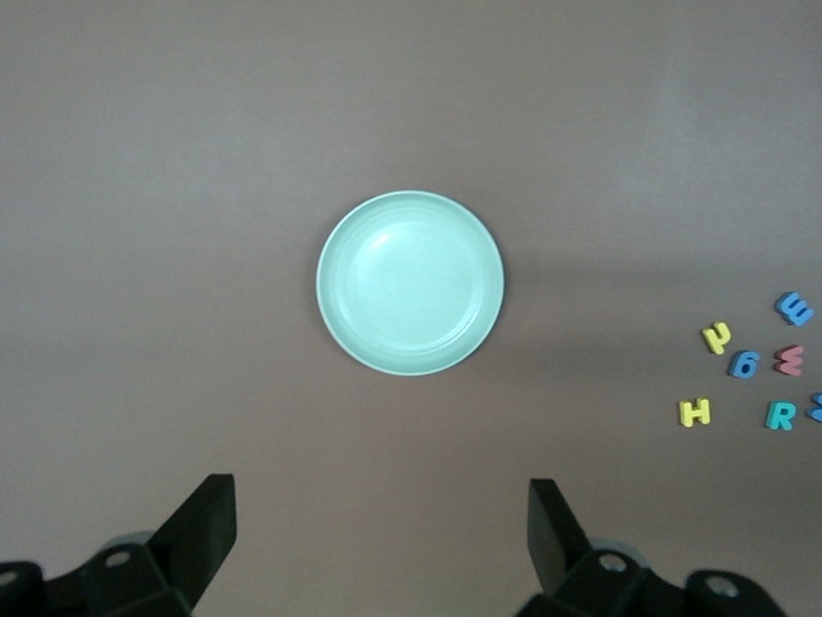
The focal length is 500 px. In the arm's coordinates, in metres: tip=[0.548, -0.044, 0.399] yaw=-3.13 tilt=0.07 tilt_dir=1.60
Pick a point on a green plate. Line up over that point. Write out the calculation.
Green plate: pixel (409, 282)
Going straight down, the gripper lands at: (405, 312)
Gap right in the picture: about 0.004 m
Gap up in the picture: about 0.033 m
Picture right, in the arm's axes = (cos(yaw), sin(yaw)) = (cos(-3.13), sin(-3.13)) = (-1.000, -0.012)
Picture up, in the arm's axes = (-sin(yaw), cos(yaw)) = (0.012, -1.000)
Move = gap right * picture right + gap up * picture up = 0.004 * (-1.000, -0.012) + 0.033 * (0.012, -1.000) = (-0.004, -0.033) m
New position = tip + move = (0.548, -0.044) + (-0.004, -0.033) = (0.544, -0.077) m
Distance to move = sqrt((-0.004)^2 + (-0.033)^2) = 0.033 m
Lined up already (within 0.02 m)? 0.033 >= 0.02, so no
